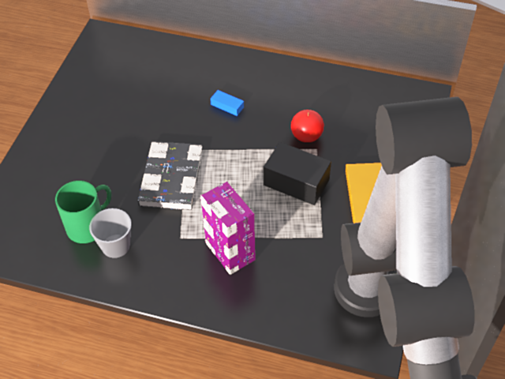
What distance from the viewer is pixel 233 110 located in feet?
6.27

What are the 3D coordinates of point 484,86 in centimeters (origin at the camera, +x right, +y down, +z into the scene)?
(91.5, -40.7, 308.1)

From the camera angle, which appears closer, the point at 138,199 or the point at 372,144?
the point at 138,199

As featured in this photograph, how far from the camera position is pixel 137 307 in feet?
5.26

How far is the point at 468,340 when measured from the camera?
145.4cm

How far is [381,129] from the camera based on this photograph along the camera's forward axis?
110.3 cm

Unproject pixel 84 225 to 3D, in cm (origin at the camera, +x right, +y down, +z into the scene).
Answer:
(-35.5, 7.6, 165.1)

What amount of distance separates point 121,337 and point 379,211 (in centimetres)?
139.1

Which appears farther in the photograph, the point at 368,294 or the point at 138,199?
the point at 138,199

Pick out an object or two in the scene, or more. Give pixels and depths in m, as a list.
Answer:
- box (297, 173): 1.719 m
- block (227, 103): 1.918 m

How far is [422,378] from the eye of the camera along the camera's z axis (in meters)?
1.09

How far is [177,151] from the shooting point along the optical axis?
182.5 cm

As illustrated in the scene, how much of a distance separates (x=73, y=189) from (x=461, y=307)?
3.059ft

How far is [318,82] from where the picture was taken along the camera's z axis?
1.99m

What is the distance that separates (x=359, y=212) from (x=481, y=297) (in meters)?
0.38

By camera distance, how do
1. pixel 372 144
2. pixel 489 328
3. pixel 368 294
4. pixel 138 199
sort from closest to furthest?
pixel 489 328, pixel 368 294, pixel 138 199, pixel 372 144

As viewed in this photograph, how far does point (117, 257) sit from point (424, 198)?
82.0 centimetres

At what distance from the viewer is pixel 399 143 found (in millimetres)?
1044
